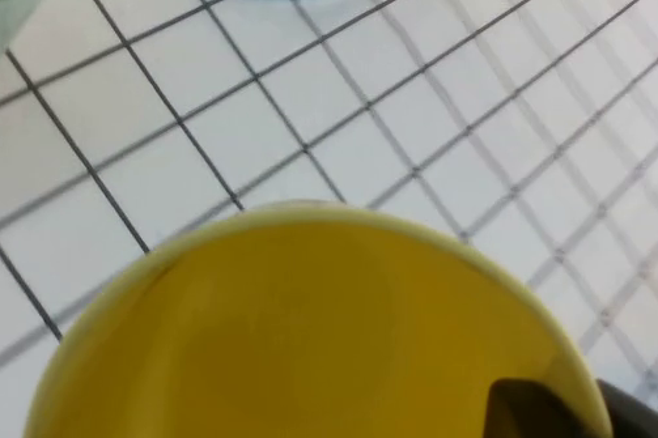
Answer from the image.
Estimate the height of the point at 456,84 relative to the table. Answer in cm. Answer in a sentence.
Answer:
It's 0.0 cm up.
